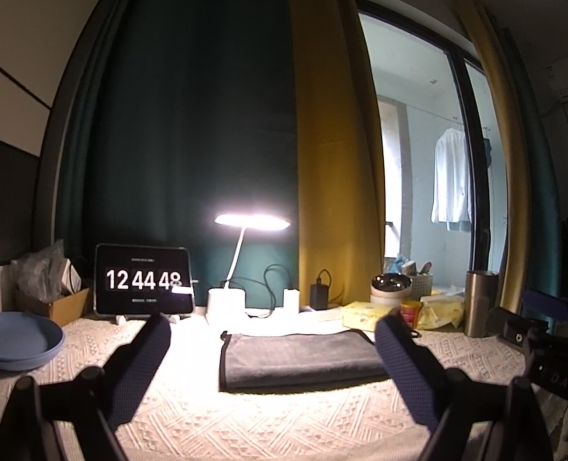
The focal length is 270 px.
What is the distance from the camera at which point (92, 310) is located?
510 millimetres

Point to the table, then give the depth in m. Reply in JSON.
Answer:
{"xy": [254, 425], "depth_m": 0.245}

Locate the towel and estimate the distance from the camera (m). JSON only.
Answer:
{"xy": [298, 358], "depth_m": 0.425}

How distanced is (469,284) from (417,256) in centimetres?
215.9

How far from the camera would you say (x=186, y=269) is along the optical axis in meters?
0.65

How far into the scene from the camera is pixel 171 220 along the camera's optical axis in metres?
0.67

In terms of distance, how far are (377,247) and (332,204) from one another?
19.3cm

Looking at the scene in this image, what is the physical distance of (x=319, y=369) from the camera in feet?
1.17

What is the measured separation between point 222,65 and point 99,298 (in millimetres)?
704

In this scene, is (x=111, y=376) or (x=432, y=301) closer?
(x=111, y=376)

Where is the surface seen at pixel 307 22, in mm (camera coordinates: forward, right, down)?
(706, 91, -708)

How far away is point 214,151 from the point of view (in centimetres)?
67.6

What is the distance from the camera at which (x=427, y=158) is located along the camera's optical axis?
2.30 metres

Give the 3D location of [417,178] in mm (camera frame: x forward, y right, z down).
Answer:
(2423, 1340, -533)

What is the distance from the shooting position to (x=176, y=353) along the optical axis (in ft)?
1.33

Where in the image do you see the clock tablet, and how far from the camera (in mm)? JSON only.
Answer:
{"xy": [142, 280], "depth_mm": 571}

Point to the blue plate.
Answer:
[16, 346]

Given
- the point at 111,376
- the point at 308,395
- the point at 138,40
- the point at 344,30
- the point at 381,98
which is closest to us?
the point at 111,376

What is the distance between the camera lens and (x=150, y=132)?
2.078ft

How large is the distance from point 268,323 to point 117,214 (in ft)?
1.60

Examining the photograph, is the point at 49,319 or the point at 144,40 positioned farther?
the point at 144,40

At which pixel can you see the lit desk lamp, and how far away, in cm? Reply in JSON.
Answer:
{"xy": [253, 224], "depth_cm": 56.9}
